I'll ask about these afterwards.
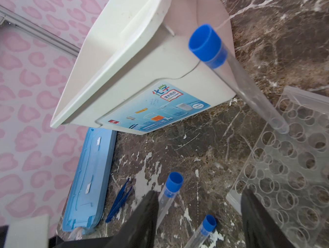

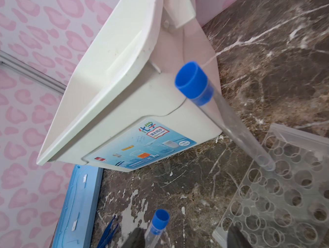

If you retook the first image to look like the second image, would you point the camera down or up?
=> Up.
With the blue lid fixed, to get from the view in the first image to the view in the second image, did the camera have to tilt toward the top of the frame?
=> Yes.
